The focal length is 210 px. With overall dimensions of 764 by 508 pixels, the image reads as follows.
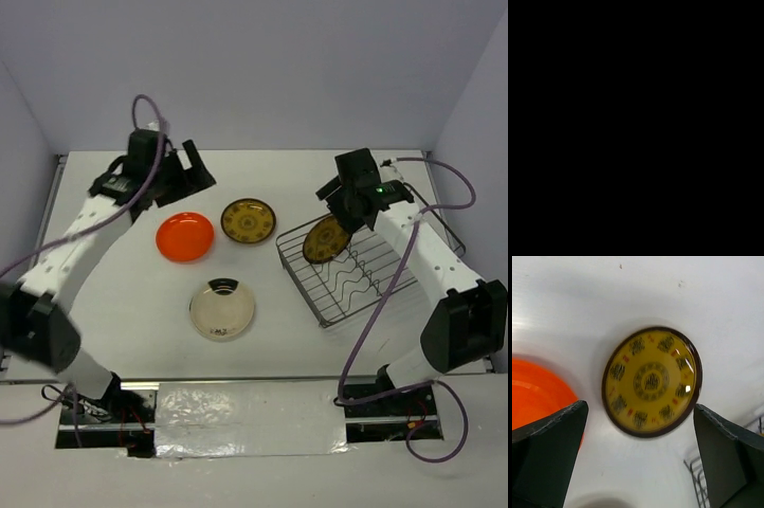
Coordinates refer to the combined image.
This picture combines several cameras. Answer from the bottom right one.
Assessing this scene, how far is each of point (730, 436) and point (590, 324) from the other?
0.643 ft

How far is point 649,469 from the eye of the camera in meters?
0.325

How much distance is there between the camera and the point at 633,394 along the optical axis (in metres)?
0.274

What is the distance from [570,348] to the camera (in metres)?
0.231

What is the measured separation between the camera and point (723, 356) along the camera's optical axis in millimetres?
326

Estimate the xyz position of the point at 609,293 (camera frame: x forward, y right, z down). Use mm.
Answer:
(233, -31, -99)

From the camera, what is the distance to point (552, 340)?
0.222m

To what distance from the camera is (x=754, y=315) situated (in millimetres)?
330

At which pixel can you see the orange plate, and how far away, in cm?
(516, 392), 21.5 cm

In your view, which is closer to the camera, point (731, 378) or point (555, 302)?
point (555, 302)

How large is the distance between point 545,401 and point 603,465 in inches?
4.88

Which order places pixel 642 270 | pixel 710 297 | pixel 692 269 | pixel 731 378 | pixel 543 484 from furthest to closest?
1. pixel 731 378
2. pixel 710 297
3. pixel 692 269
4. pixel 642 270
5. pixel 543 484

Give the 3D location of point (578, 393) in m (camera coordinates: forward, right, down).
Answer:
(0.248, -0.070, 0.014)

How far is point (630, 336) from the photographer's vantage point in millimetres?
254

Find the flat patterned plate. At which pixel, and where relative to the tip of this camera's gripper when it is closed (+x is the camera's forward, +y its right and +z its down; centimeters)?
(652, 382), offset (13.1, 1.9, -1.7)

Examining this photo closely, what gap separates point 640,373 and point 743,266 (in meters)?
0.223

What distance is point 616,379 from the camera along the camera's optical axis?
0.257m

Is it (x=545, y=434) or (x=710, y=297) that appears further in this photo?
(x=710, y=297)
